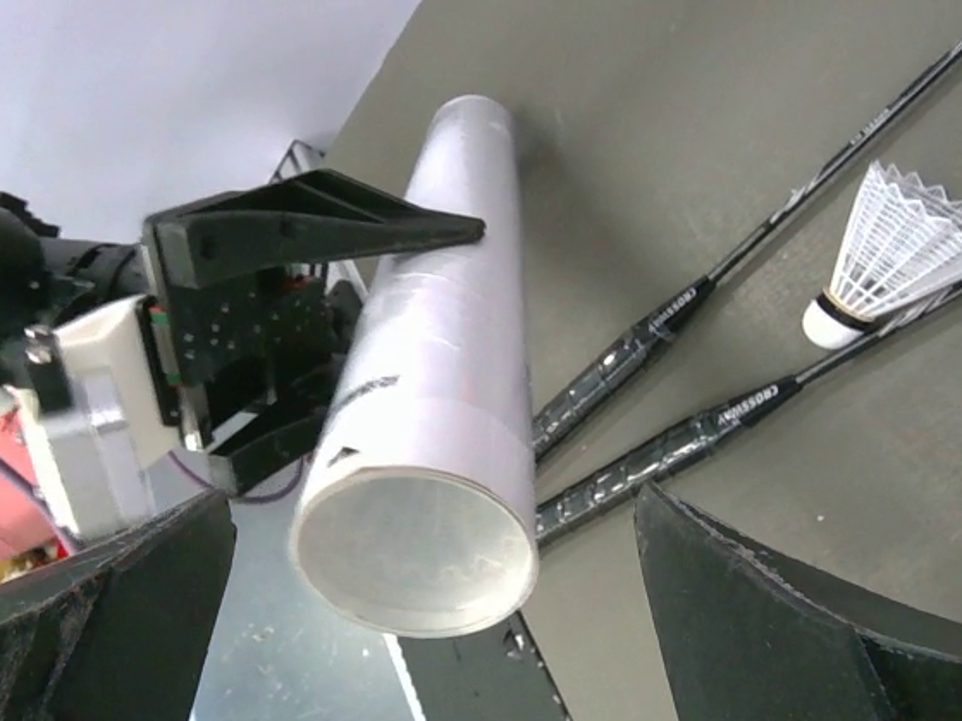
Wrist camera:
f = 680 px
- Stitching this image onto the left end of a panorama, would the shuttlecock at 912,241 sit nearer the stitch line than the far edge?
= yes
- If the items were listed from top to bottom as they appear in the image, would the shuttlecock at 912,241 come before the white tube at 412,529?
= yes
- Looking from the camera, should the label 'the shuttlecock at 912,241 is on the left of the white tube at 412,529' be rejected?
= yes
